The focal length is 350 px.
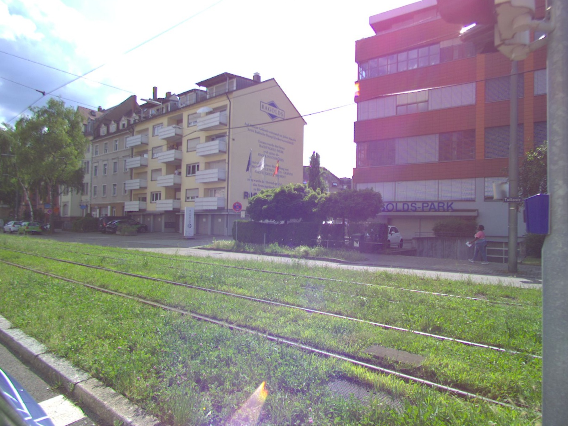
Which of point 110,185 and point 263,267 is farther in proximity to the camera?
point 110,185

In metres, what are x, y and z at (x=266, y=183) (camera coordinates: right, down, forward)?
(-1.91, -3.28, 40.40)

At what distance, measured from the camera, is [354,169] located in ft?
121

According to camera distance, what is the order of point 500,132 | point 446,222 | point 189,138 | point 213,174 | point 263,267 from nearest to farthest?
point 263,267, point 446,222, point 500,132, point 213,174, point 189,138

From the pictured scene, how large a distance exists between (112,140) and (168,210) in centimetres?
2008

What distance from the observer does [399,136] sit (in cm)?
3439

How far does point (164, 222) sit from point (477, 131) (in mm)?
35228

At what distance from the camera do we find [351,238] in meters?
20.3

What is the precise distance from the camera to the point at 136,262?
39.2 ft

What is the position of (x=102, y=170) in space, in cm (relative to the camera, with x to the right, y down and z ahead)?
(-2792, -634, 5532)

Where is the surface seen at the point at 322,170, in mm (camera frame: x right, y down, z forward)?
(5865, -6199, 52742)

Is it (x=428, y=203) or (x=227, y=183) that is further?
(x=227, y=183)

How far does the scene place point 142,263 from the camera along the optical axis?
37.4 feet

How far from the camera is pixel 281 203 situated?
2290 cm

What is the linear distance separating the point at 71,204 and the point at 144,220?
66.1 feet

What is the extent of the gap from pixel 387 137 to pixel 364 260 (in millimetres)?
21935

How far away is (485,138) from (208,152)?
26184 mm

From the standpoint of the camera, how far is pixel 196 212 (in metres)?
39.7

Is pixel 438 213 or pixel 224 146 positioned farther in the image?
pixel 224 146

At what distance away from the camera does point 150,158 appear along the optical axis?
4643 centimetres

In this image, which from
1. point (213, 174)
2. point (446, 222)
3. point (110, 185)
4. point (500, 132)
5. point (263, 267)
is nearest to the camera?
point (263, 267)

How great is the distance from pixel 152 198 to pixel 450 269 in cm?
4053

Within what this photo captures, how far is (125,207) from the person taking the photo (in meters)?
48.1
